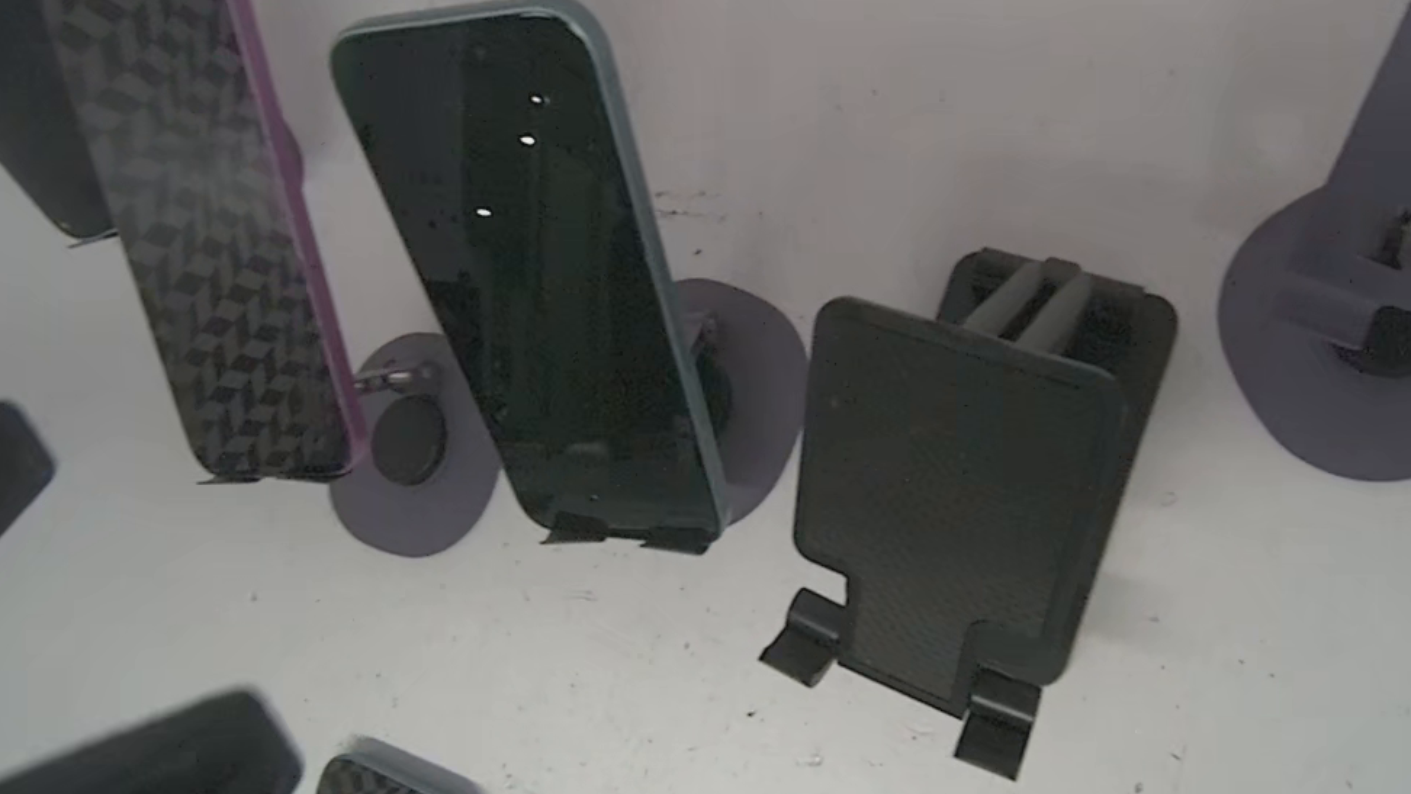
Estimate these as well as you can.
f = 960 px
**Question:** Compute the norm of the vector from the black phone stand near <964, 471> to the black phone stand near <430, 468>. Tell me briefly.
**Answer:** roughly 0.232 m

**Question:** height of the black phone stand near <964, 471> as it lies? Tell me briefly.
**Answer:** It's 0.111 m tall.

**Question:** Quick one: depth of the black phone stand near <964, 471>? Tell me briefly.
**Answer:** Maybe 0.210 m.

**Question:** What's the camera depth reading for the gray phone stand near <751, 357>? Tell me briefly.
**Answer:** 0.337 m from the camera.

